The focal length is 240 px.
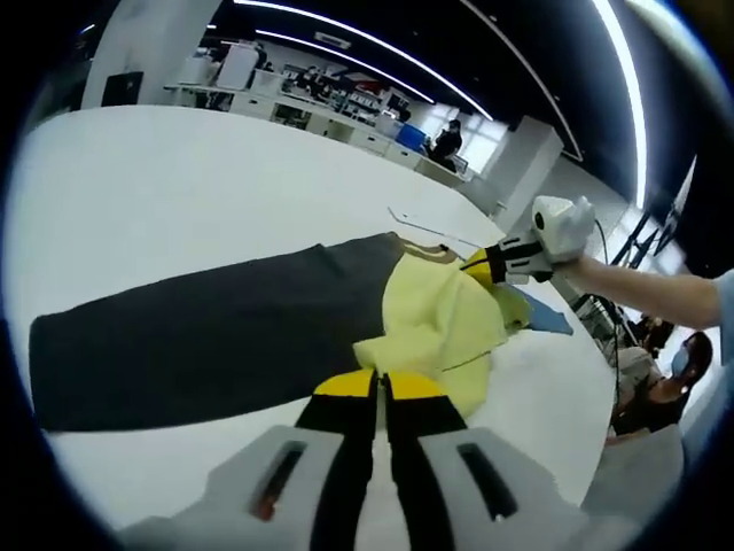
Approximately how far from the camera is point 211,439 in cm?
8.7

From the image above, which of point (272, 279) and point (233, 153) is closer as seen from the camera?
point (272, 279)

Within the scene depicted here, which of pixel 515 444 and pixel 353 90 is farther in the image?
pixel 353 90

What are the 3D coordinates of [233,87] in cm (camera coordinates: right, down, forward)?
(-120.3, -151.4, 130.5)

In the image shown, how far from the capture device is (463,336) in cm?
22.9

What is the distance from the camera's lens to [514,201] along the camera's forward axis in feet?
12.29

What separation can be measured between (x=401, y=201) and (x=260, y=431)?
0.55m

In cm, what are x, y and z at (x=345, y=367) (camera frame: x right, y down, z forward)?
(-2.4, 7.4, 17.0)

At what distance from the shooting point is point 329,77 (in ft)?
13.77

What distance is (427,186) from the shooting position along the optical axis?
2.886ft

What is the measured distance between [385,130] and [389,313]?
2846 millimetres

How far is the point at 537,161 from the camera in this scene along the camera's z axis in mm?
3286

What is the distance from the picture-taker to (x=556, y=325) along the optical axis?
452 mm

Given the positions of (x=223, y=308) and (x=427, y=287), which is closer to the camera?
(x=223, y=308)

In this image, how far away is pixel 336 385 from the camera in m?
0.10

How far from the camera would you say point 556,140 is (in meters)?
3.07

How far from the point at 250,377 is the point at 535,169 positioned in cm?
475.0

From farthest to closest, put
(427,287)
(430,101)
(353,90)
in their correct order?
(430,101)
(353,90)
(427,287)

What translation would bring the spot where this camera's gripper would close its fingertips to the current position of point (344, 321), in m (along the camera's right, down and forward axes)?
(-0.026, -0.005, 0.081)

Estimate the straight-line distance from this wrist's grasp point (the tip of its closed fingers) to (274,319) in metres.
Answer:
0.09

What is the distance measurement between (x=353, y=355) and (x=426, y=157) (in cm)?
275.1

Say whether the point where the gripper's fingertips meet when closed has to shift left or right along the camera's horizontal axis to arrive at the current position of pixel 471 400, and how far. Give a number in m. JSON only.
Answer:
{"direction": "right", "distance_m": 0.088}

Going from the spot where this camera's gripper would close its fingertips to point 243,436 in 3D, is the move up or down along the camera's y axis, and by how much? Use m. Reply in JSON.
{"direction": "down", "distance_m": 0.047}

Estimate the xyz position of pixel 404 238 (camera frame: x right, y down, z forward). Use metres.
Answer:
(0.045, -0.053, 0.405)

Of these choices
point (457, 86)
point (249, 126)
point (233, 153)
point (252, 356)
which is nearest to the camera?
point (252, 356)

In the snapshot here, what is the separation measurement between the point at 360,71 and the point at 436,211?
6238 millimetres

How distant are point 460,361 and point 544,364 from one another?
0.721 feet
